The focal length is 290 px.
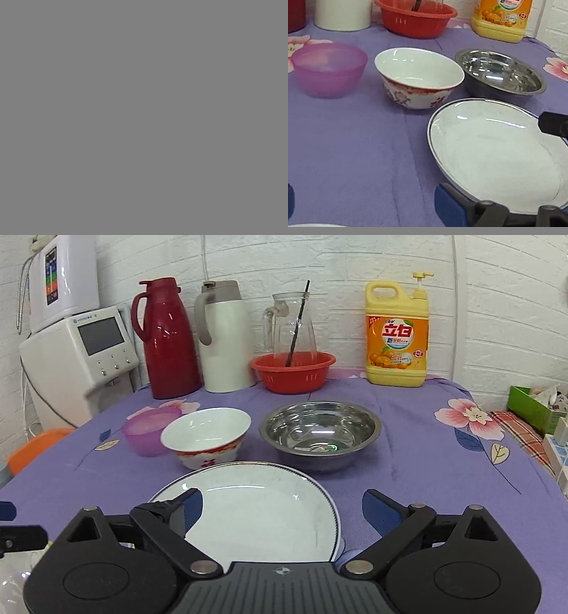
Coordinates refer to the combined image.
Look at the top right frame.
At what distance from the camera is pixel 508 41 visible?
0.72m

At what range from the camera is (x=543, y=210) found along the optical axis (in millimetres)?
94

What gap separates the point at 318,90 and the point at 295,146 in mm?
92

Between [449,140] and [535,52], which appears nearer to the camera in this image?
[449,140]

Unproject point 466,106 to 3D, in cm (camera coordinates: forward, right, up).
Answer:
(34.5, 4.7, 0.8)

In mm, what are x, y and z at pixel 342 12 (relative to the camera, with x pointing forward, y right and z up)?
(549, -171, 211)

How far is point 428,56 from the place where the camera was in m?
0.40

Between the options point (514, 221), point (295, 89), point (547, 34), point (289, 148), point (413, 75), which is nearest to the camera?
point (514, 221)

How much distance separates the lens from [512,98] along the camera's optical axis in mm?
379

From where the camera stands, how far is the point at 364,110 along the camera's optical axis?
343 millimetres

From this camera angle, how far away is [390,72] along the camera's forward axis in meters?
0.38

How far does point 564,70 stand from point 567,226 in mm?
634

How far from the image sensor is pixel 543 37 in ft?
2.87

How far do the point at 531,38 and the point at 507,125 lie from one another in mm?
525

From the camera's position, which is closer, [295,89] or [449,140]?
[449,140]

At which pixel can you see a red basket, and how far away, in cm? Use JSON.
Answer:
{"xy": [414, 16], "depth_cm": 55.8}

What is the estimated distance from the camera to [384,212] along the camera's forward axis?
22.9 centimetres

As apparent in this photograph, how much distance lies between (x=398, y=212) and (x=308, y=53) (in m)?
0.26
